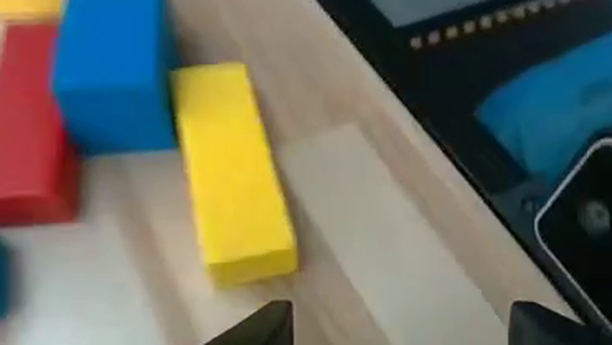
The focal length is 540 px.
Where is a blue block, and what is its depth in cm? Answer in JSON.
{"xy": [117, 55], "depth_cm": 15.7}
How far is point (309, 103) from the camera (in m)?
0.193
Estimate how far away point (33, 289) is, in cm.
14.5
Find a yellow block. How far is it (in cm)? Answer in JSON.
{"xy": [231, 172], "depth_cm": 15.4}
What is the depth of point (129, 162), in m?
0.171
